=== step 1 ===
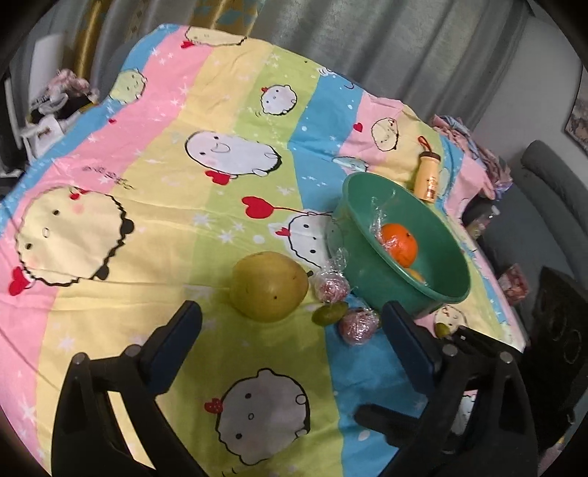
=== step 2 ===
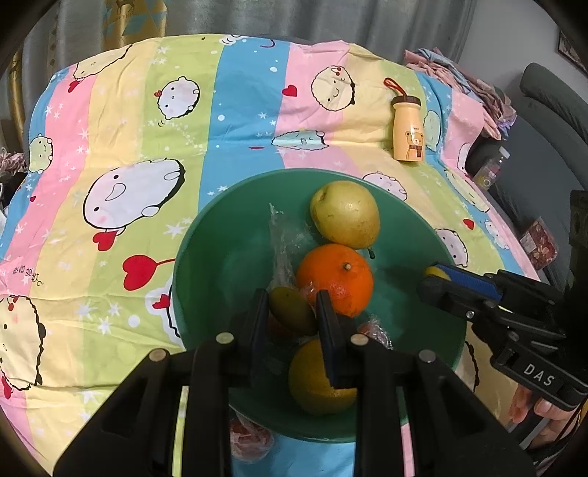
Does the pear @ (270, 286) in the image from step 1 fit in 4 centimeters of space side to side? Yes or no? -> No
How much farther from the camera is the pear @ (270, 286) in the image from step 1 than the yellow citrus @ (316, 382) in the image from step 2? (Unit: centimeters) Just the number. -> 3.6
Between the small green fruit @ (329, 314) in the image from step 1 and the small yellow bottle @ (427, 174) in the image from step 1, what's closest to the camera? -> small green fruit
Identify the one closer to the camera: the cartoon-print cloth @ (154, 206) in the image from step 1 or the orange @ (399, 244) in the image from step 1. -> cartoon-print cloth
